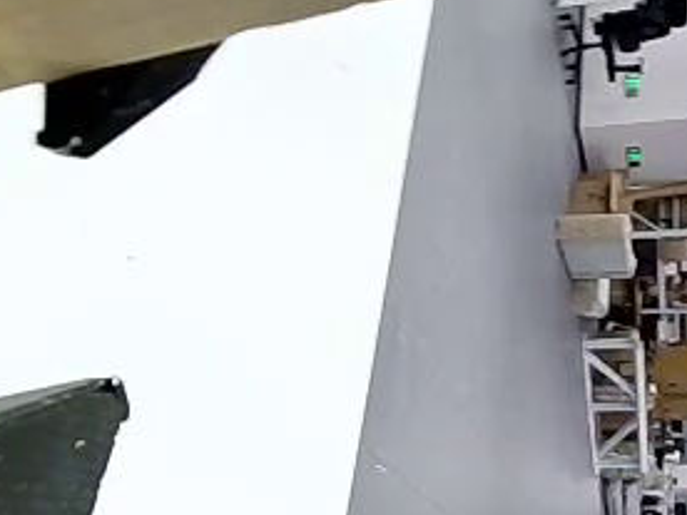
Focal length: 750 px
1. Looking at this photo, what's the depth of the point at column 205, row 352, in cm?
36.9
2. dist the point at column 16, row 237 to the point at column 312, row 468, in cm?
24.1
3. What's the depth to the point at column 18, row 511, in cm?
7.6
4. Depth estimate for the point at column 359, row 202, please. (in cm)
54.8
5. Tell me how far into the scene the point at column 312, row 468 sits, measured from the camera. (in cm)
45.3
6. For the point at column 128, row 3 and the point at column 16, row 237, which is farther from the camera?
point at column 16, row 237
7. What's the camera depth reading for the point at column 53, row 185, in cm?
29.5
